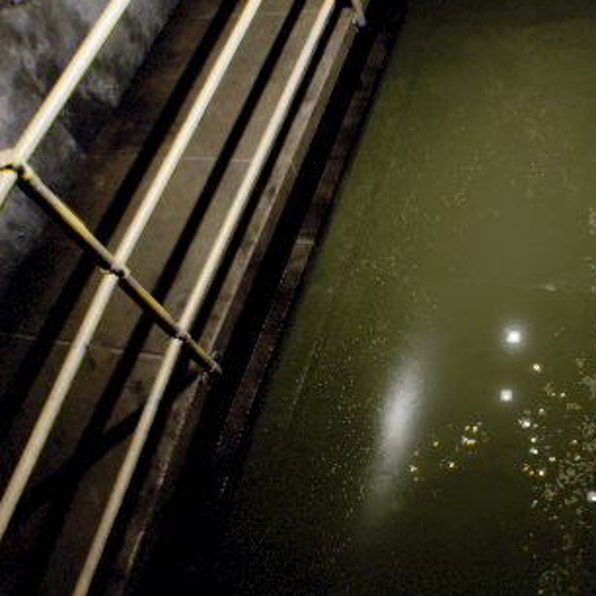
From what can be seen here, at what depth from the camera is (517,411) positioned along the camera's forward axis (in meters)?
3.29

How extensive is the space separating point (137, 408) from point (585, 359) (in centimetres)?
238

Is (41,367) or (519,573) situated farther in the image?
(41,367)

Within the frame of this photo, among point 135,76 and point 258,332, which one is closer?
point 258,332

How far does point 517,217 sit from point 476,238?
30 centimetres

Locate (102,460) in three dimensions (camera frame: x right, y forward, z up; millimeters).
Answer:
(-856, 2821, -735)

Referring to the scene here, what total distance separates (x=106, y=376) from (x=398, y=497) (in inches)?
63.6

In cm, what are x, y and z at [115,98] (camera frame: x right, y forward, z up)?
(-112, 434, 123)

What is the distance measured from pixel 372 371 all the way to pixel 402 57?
270cm

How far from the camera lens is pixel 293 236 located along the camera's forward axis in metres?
4.10

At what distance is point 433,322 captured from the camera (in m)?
3.80

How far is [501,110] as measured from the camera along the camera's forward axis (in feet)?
15.2

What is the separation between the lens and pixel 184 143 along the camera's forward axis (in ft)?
8.73

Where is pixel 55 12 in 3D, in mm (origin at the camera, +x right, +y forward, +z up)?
(-1309, 3897, 1544)

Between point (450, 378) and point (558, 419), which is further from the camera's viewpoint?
point (450, 378)

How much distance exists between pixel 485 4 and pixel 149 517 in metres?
4.83

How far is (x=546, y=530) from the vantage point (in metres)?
2.88

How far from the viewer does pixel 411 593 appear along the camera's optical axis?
294 centimetres

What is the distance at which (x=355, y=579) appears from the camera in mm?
3078

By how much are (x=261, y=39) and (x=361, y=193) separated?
1.12 m

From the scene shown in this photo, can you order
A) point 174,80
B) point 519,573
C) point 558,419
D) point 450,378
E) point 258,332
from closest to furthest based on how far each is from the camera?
point 519,573 < point 558,419 < point 450,378 < point 258,332 < point 174,80

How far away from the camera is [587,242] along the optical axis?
3.75m

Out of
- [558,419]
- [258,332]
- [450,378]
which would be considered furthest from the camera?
[258,332]
